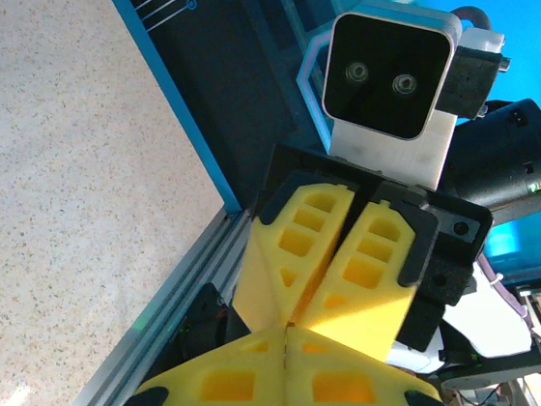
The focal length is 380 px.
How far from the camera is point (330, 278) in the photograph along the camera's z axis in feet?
0.35

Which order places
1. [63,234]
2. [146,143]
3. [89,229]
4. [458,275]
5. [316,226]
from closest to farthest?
[316,226] → [458,275] → [63,234] → [89,229] → [146,143]

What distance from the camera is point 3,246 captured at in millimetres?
343

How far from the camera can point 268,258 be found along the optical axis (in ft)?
0.36

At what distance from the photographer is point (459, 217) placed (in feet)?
0.51

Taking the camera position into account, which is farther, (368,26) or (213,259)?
(213,259)

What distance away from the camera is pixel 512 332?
1.243ft

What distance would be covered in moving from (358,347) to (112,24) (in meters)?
0.61

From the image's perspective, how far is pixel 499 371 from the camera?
1.308ft

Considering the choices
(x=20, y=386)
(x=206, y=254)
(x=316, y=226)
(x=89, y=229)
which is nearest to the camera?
(x=316, y=226)

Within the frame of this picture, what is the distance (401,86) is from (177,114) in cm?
57.2

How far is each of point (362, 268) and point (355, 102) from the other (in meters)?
0.07

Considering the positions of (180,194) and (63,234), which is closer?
(63,234)

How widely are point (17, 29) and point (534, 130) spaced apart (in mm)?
501

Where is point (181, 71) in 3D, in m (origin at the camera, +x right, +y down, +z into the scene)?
(-0.158, -0.233, 0.673)

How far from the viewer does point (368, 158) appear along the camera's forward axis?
0.16 m

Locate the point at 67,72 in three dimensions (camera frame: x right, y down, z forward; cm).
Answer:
(-24.9, -15.9, 46.5)

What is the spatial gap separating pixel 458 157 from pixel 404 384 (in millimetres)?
173

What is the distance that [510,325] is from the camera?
1.233 feet

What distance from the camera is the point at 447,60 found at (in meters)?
0.12

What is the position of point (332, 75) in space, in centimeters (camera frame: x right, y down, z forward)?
(2.4, -4.8, 14.2)

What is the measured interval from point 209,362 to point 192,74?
2.176 ft

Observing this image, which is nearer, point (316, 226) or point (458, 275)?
point (316, 226)
